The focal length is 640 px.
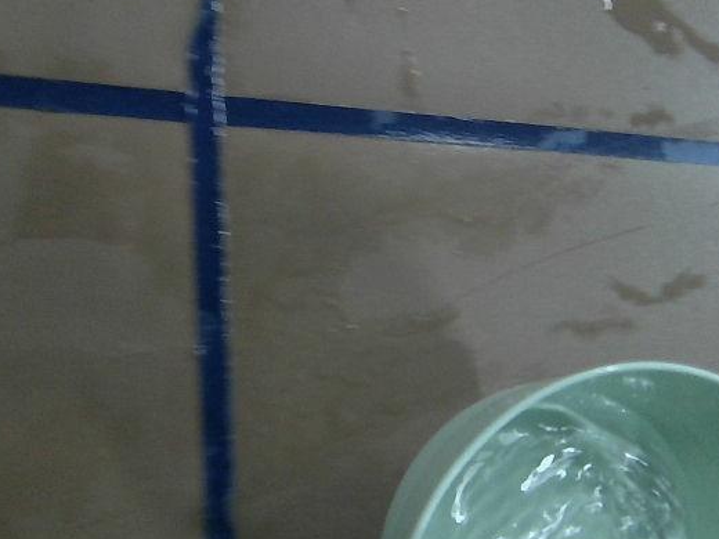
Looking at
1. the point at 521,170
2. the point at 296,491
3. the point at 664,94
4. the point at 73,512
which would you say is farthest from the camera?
the point at 664,94

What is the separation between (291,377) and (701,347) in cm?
17.4

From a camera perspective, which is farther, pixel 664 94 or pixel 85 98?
pixel 664 94

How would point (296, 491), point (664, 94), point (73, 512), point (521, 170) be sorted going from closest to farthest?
point (73, 512) < point (296, 491) < point (521, 170) < point (664, 94)

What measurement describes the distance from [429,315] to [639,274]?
0.305ft

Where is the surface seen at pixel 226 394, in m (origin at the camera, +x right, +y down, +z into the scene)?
(-0.044, 0.041, 0.211)

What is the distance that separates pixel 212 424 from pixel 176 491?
0.02 metres

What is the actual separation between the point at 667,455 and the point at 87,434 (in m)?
0.18

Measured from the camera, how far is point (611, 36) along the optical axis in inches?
10.24

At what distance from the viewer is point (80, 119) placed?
0.20m

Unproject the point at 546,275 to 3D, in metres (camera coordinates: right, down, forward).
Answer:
(0.072, 0.002, 0.249)

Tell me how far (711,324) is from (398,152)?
0.15m

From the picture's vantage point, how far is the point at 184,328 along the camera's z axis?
208 millimetres

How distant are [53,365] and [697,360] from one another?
0.808 feet

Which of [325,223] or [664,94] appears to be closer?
[325,223]

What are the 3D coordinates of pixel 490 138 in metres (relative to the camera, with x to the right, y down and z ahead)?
(0.049, -0.049, 0.243)

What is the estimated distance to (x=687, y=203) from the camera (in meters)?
0.27

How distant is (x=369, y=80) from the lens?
22.8 cm

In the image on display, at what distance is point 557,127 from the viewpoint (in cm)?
25.2

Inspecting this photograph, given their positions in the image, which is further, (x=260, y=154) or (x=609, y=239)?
(x=609, y=239)

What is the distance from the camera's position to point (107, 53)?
202 mm

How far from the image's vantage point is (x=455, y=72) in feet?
0.78

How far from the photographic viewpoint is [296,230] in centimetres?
22.0
